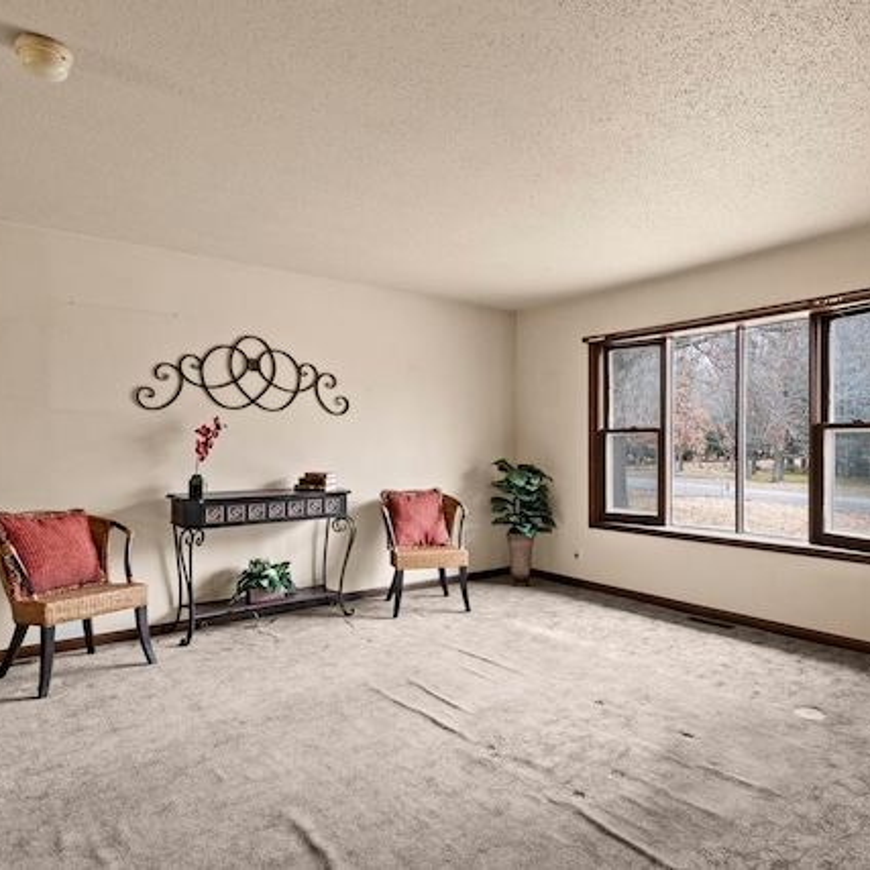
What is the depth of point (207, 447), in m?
4.299
